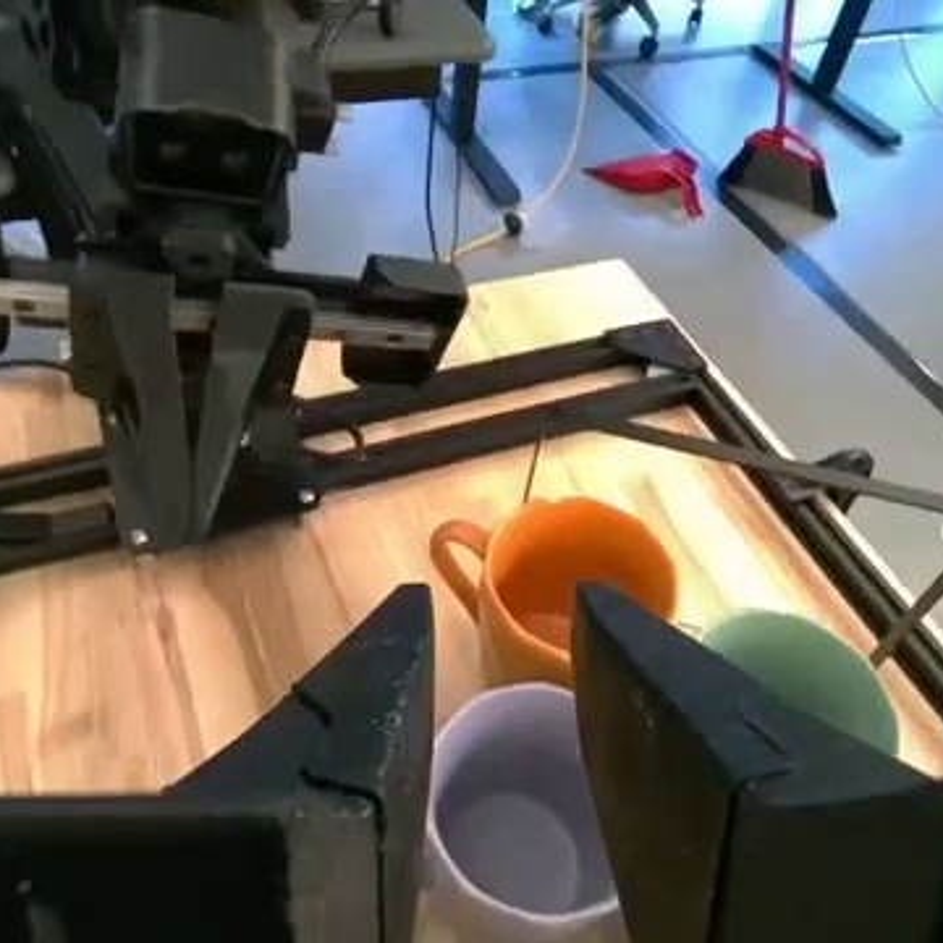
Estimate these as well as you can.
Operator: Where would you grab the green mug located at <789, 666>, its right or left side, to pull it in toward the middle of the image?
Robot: Left.
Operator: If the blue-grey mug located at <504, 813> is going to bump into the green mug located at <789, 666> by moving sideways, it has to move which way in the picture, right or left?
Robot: Right.
